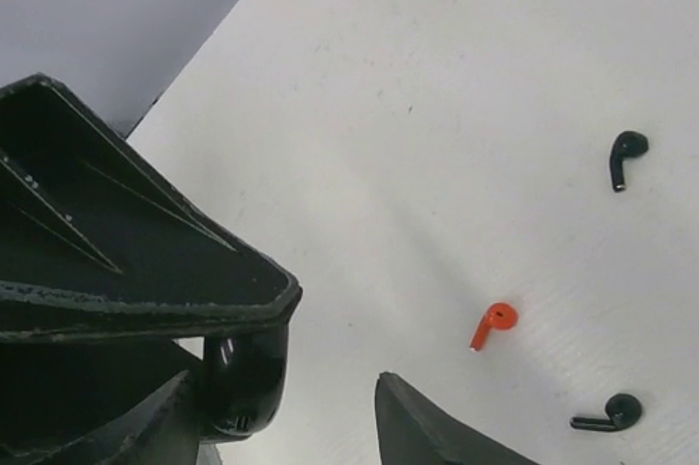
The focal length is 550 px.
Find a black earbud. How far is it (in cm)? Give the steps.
Location: (632, 144)
Opposite edges: (612, 179), (638, 132)
Apparent size = √((638 - 612)² + (179 - 132)²) = 54 px
Physical size ≈ 2.7 cm
Distance from the camera = focal length · physical size / apparent size = 550 · 2.7 / 54 = 27.5 cm
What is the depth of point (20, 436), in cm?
14.9
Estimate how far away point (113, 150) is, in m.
0.129
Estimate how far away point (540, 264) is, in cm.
31.2
